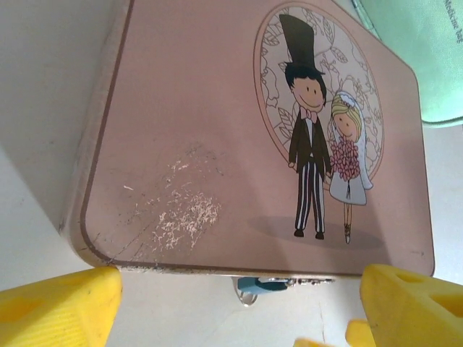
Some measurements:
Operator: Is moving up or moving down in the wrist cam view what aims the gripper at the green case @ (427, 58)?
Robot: Direction: up.
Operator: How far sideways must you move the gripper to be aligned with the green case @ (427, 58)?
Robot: My estimate is 24.8 centimetres to the right.
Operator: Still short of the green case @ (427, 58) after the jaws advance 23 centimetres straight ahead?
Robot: yes
